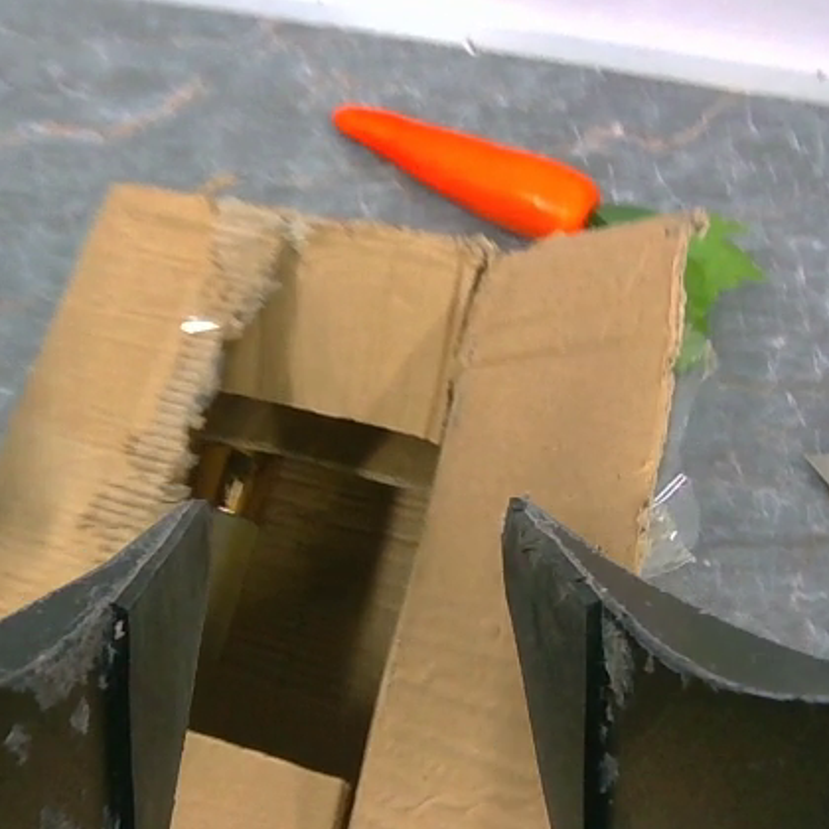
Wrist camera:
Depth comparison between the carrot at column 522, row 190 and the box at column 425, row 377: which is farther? It would be the carrot.
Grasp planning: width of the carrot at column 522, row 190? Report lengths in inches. Close to 1.5 inches.
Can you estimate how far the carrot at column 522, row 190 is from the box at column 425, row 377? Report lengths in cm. About 19.3 centimeters apart.
